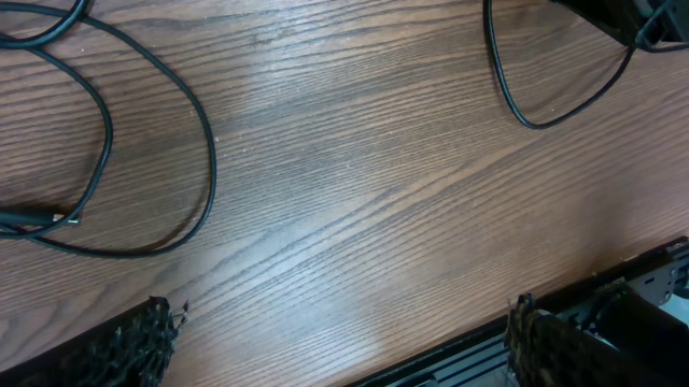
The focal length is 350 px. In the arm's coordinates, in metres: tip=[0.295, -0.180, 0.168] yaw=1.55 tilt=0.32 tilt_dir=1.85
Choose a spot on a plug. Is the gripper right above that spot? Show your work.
Plug: at (44, 218)
Going straight down, the gripper lands at: (271, 155)
Error right in the image ≈ -0.142 m
Error up in the image ≈ -0.028 m
Image right, in the arm's axes = (cos(yaw), sin(yaw)) = (cos(1.55), sin(1.55)) = (0.021, 1.000)
Image up, in the arm's axes = (-sin(yaw), cos(yaw)) = (-1.000, 0.021)
Move = error right × image right + error up × image up = -0.142 × (0.021, 1.000) + (-0.028) × (-1.000, 0.021) = (0.025, -0.143) m
Goal = tip + move = (0.295, -0.180) + (0.025, -0.143) = (0.320, -0.323) m
Distance to move = √(0.025² + (-0.143)²) = 0.145 m
Lined up (within 0.02 m)? 0.145 ≥ 0.02, so no
